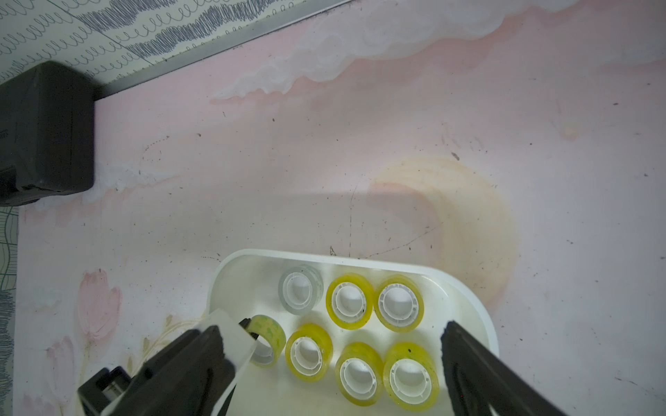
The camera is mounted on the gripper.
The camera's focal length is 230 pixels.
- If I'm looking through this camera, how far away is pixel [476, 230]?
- 22.2 cm
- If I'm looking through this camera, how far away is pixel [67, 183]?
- 37.6 cm
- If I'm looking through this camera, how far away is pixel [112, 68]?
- 41.0 cm
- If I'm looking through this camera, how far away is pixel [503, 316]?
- 21.0 cm
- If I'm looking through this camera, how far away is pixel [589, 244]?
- 19.6 cm
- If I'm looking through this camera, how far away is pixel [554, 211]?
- 20.5 cm
